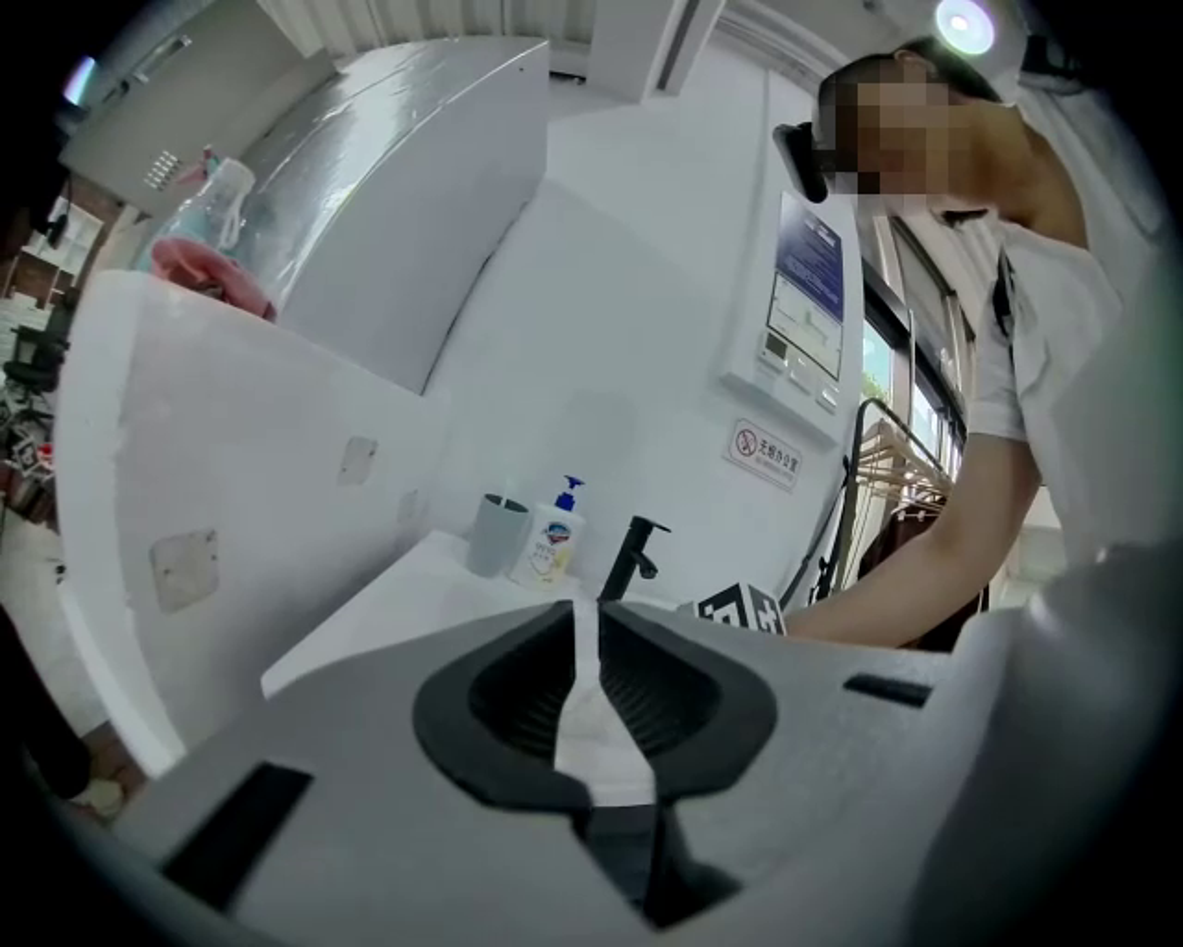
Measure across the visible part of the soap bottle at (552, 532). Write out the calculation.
True size ≈ 7.7 cm
Edge pixels: (531, 524), (574, 541)
Size in the image = sqrt((574 - 531)^2 + (541 - 524)^2) = 46 px
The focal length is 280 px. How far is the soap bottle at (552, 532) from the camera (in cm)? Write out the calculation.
Distance = focal length * true size / size in the image = 280 * 7.7 / 46 = 46.9 cm
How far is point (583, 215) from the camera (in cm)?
56.0
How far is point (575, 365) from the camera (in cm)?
57.2
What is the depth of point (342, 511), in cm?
26.7
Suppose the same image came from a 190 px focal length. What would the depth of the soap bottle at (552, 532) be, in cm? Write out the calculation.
Distance = focal length * true size / size in the image = 190 * 7.7 / 46 = 31.8 cm
